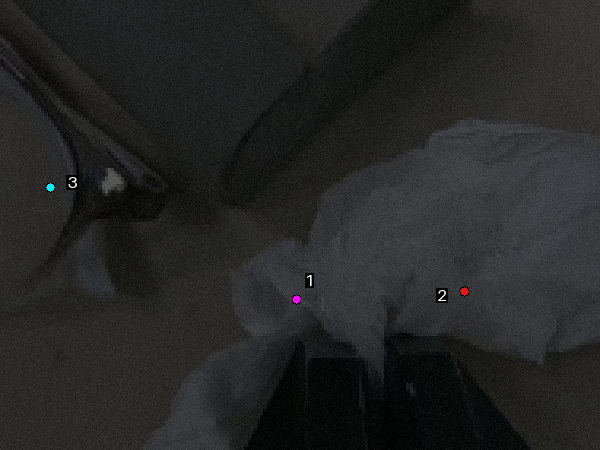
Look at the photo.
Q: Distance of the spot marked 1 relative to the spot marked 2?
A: distance from the spot marked 2 to the spot marked 1 is roughly 1 in
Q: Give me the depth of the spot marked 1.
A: The z-distance from the camera to the spot marked 1 is 4 in.
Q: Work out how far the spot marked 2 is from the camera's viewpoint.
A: From where the picture was taken, the spot marked 2 is about 4 in away.
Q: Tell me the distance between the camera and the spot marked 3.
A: The distance from the camera to the spot marked 3 comes out to 4 in.
